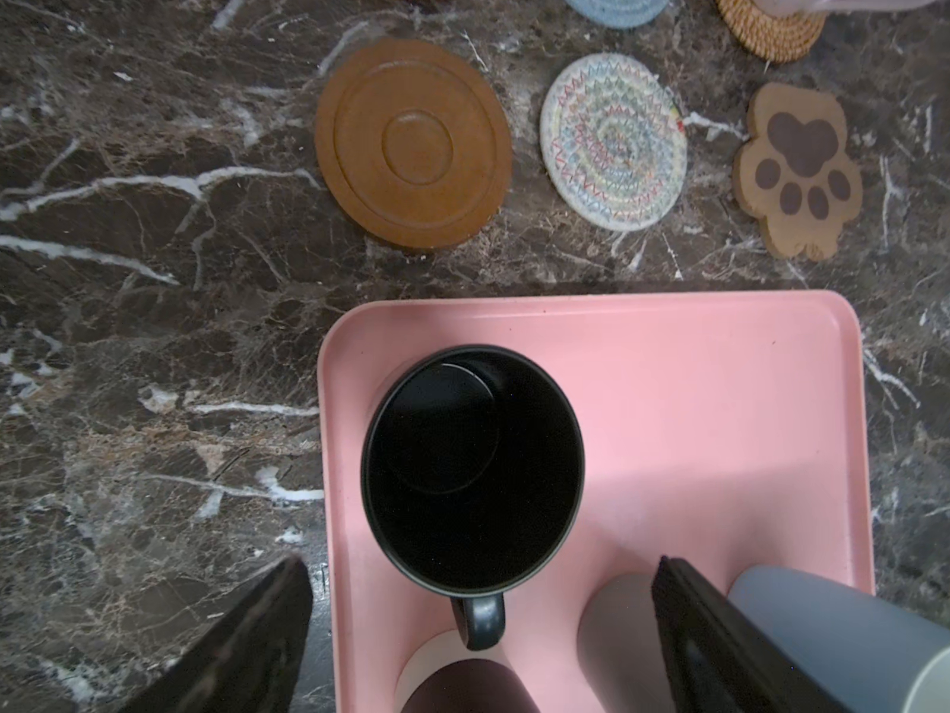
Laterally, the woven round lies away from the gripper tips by 8.5 centimeters to the right.
